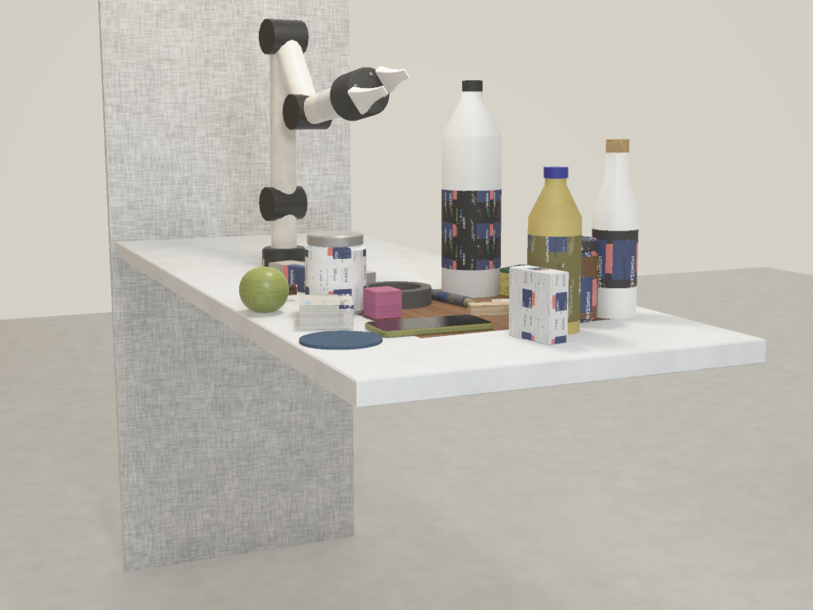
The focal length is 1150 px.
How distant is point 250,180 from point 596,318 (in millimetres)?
1213

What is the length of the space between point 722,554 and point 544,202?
154.1 centimetres

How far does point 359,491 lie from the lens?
10.110 feet

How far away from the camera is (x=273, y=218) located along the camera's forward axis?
1.98m

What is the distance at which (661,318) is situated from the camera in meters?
1.51

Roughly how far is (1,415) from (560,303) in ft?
9.81

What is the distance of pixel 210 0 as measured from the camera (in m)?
2.43

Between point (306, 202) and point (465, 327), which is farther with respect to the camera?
point (306, 202)

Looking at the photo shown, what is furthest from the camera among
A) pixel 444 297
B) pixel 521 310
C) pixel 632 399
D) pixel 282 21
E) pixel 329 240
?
pixel 632 399

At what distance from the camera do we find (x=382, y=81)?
174.6 cm

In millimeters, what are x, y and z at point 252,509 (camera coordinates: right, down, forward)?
(-353, 468, 2639)

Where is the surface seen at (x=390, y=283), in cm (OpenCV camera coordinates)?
(-2.3, -3.1, 166.3)

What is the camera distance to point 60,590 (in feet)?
8.02

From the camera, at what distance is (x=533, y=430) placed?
3.66 meters

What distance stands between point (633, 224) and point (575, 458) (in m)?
1.97

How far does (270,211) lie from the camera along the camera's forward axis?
1.98 meters

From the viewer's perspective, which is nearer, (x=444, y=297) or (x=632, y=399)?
(x=444, y=297)
